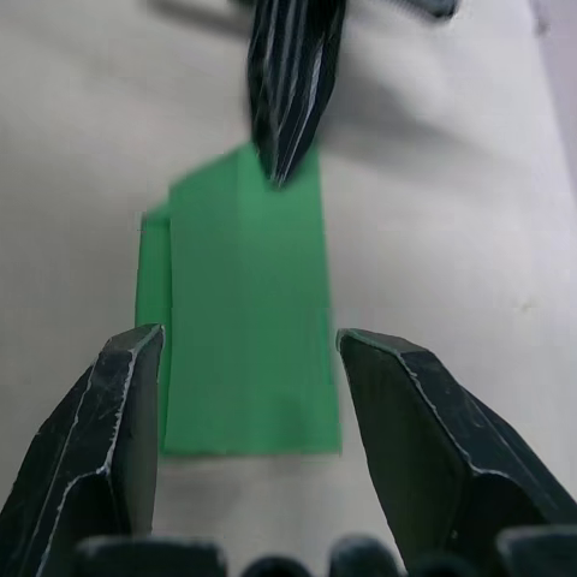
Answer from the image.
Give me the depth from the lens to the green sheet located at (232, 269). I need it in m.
0.158 metres
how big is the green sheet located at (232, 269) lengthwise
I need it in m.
0.101 metres
